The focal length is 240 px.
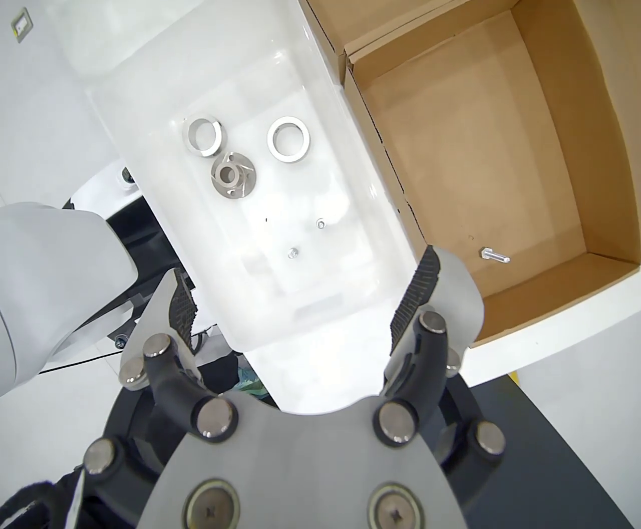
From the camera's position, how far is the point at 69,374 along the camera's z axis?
1403 millimetres

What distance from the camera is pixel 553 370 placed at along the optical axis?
1156 mm

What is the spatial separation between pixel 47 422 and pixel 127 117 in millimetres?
2541

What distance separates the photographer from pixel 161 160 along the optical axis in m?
0.310

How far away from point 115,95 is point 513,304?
52.3 centimetres

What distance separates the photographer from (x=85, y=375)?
1.380 m

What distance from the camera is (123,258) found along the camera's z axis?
38.9 cm

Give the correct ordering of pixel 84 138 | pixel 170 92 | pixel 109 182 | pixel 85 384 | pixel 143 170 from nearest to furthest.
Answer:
pixel 170 92
pixel 143 170
pixel 109 182
pixel 84 138
pixel 85 384

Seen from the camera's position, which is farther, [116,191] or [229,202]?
[116,191]

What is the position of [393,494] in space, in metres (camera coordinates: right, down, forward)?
(0.018, 0.048, 0.045)

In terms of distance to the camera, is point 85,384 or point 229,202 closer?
point 229,202

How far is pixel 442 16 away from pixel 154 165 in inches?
13.98

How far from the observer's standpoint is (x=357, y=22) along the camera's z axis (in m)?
0.244

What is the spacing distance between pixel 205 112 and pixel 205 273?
0.211 meters

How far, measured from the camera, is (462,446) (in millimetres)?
62

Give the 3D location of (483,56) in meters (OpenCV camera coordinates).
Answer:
(0.197, -0.223, 0.241)

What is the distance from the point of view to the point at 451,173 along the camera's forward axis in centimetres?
27.5
